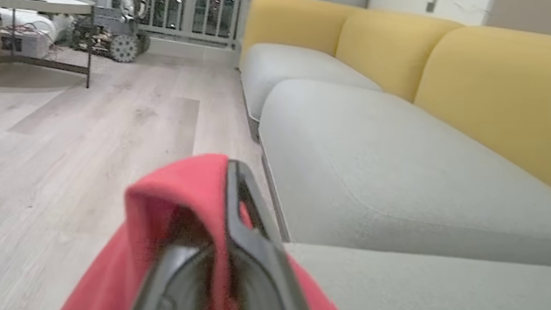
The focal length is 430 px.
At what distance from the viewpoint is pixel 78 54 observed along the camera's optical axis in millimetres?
3124

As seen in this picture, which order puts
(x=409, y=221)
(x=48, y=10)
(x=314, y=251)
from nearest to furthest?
(x=314, y=251)
(x=409, y=221)
(x=48, y=10)

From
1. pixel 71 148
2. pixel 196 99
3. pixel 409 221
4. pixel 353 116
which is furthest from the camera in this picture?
pixel 196 99

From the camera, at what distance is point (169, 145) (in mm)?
1811

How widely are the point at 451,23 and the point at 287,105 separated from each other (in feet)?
3.019

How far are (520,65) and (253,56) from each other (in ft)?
4.964

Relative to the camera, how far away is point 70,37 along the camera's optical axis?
3.328m

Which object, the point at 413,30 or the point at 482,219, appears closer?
the point at 482,219

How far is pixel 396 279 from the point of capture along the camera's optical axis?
22.55 inches

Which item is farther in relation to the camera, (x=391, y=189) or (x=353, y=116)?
(x=353, y=116)

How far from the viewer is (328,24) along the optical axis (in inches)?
118.53

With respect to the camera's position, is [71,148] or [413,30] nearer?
[71,148]

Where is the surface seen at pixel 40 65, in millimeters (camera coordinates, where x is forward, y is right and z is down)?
(2349, -1355, -511)

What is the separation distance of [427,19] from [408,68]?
0.850 feet

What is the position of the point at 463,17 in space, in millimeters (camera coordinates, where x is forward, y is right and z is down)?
(2266, 937, -695)

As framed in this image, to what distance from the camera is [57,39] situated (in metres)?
3.301

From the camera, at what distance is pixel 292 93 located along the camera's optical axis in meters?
1.586

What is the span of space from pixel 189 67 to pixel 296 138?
2.388 m

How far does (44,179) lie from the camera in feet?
4.368

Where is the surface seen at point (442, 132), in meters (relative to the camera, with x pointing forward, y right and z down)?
(1.311, 0.467, -0.067)

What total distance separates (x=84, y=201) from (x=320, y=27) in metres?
2.209

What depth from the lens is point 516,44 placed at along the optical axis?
140.3 centimetres

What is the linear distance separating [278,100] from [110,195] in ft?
2.249
